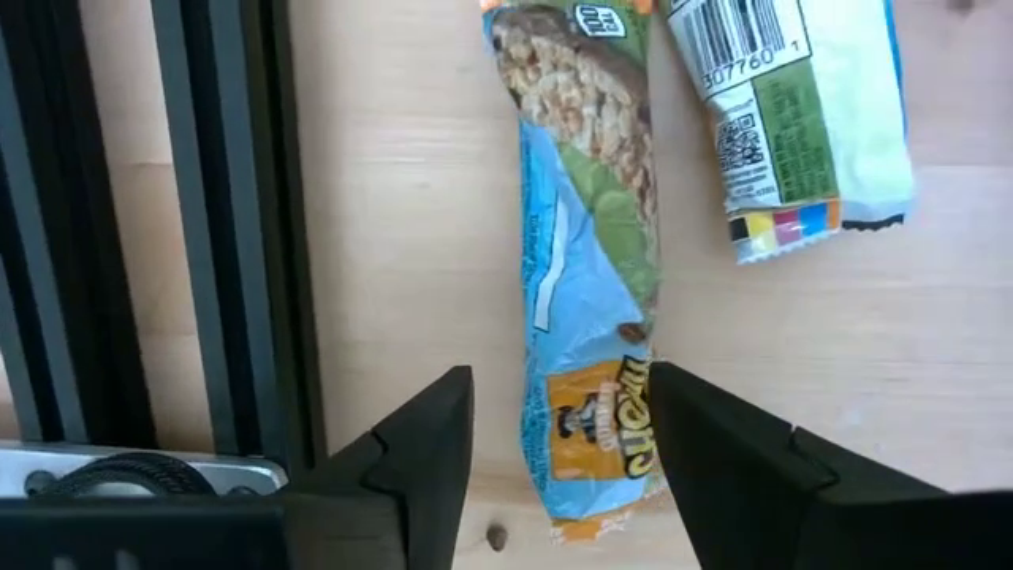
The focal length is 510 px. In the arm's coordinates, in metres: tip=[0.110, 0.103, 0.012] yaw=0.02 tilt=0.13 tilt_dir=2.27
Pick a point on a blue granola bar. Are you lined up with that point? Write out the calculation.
Blue granola bar: pixel (589, 271)
Where the gripper would land: (558, 378)
Offset right in the image ≈ 0.005 m
Offset up in the image ≈ 0.024 m
Image right, in the arm's axes = (cos(yaw), sin(yaw)) = (cos(0.02), sin(0.02)) = (1.000, 0.020)
Image up, in the arm's axes = (-sin(yaw), cos(yaw)) = (-0.020, 1.000)
Move = offset right · image right + offset up · image up = 0.005 · (1.000, 0.020) + 0.024 · (-0.020, 1.000) = (0.005, 0.024) m
Target = tip + move = (0.110, 0.103) + (0.005, 0.024) = (0.115, 0.127) m
Length of the move = √(0.005² + 0.024²) = 0.025 m
Lined up (within 0.02 m)? 0.025 ≥ 0.02, so no
